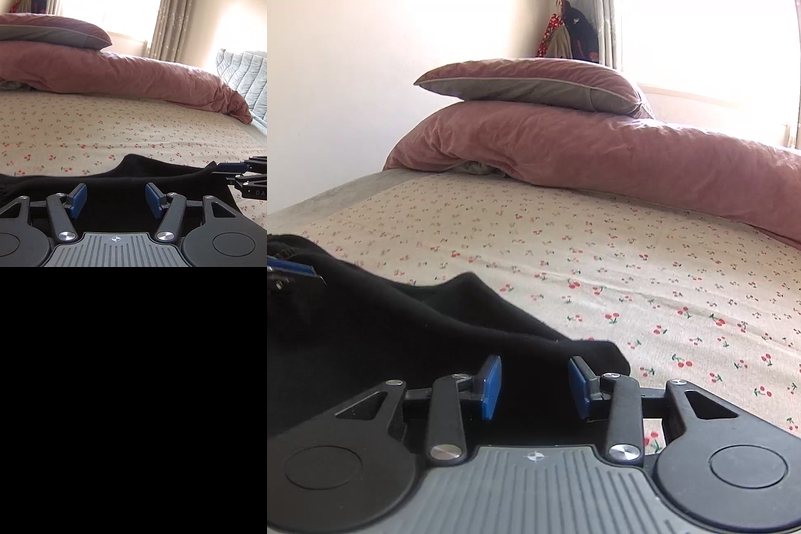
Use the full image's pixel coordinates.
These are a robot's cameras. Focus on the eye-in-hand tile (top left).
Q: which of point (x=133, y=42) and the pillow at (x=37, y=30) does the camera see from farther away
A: Point (x=133, y=42).
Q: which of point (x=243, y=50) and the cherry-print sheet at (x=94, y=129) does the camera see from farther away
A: Point (x=243, y=50).
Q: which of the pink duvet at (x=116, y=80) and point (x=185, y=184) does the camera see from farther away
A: The pink duvet at (x=116, y=80).
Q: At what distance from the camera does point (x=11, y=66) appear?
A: 43.3 centimetres.
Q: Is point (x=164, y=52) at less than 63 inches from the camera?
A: No.
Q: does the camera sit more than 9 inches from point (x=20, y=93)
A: Yes.
